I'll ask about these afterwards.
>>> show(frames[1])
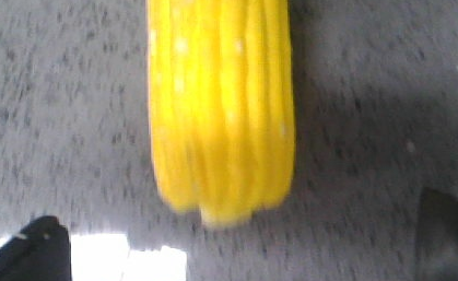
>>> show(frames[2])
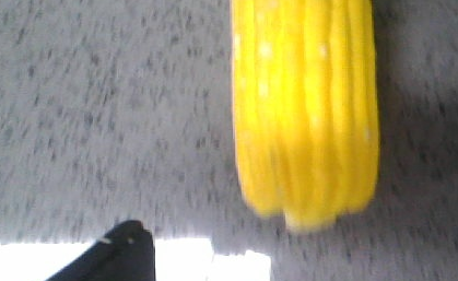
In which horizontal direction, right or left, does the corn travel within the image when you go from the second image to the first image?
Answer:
left
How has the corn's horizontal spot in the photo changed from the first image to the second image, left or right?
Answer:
right
